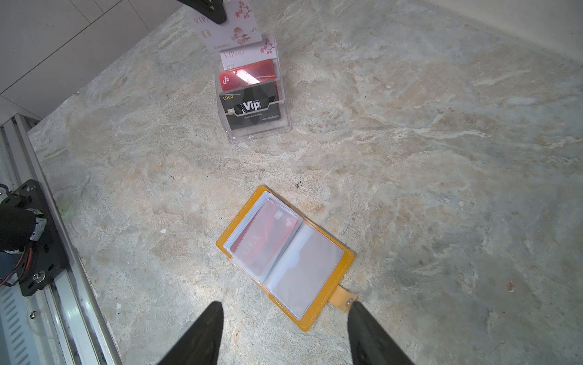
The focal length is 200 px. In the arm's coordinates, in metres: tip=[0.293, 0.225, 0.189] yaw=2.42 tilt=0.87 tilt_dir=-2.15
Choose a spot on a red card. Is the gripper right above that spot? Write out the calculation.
Red card: at (265, 236)
Spot straight below the gripper: (301, 297)
Offset right in the picture ≈ -0.046 m
Offset up in the picture ≈ 0.069 m
Picture right, in the arm's axes = (cos(yaw), sin(yaw)) = (cos(2.42), sin(2.42)) = (-0.751, 0.661)
Picture up, in the arm's axes = (-sin(yaw), cos(yaw)) = (-0.661, -0.751)
Move = offset right · picture right + offset up · picture up = -0.046 · (-0.751, 0.661) + 0.069 · (-0.661, -0.751) = (-0.011, -0.082) m
Target = tip + move = (0.293, 0.225) + (-0.011, -0.082) = (0.282, 0.143) m
Distance to move = √((-0.011)² + (-0.082)²) = 0.083 m
Lined up (within 0.02 m)? 0.083 ≥ 0.02, so no
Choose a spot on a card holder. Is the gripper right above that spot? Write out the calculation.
Card holder: at (339, 298)
Spot straight below the gripper: (301, 297)
Offset right in the picture ≈ 0.044 m
Offset up in the picture ≈ -0.001 m
Picture right, in the arm's axes = (cos(yaw), sin(yaw)) = (cos(2.42), sin(2.42)) = (-0.751, 0.661)
Picture up, in the arm's axes = (-sin(yaw), cos(yaw)) = (-0.661, -0.751)
Move = offset right · picture right + offset up · picture up = 0.044 · (-0.751, 0.661) + (-0.001) · (-0.661, -0.751) = (-0.032, 0.030) m
Target = tip + move = (0.293, 0.225) + (-0.032, 0.030) = (0.261, 0.255) m
Distance to move = √((-0.032)² + 0.030²) = 0.044 m
Lined up (within 0.02 m)? 0.044 ≥ 0.02, so no
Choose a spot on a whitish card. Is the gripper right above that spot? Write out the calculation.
Whitish card: at (227, 29)
Spot straight below the gripper: (301, 297)
Offset right in the picture ≈ -0.082 m
Offset up in the picture ≈ 0.313 m
Picture right, in the arm's axes = (cos(yaw), sin(yaw)) = (cos(2.42), sin(2.42)) = (-0.751, 0.661)
Picture up, in the arm's axes = (-sin(yaw), cos(yaw)) = (-0.661, -0.751)
Move = offset right · picture right + offset up · picture up = -0.082 · (-0.751, 0.661) + 0.313 · (-0.661, -0.751) = (-0.145, -0.289) m
Target = tip + move = (0.293, 0.225) + (-0.145, -0.289) = (0.148, -0.064) m
Distance to move = √((-0.145)² + (-0.289)²) = 0.323 m
Lined up (within 0.02 m)? 0.323 ≥ 0.02, so no
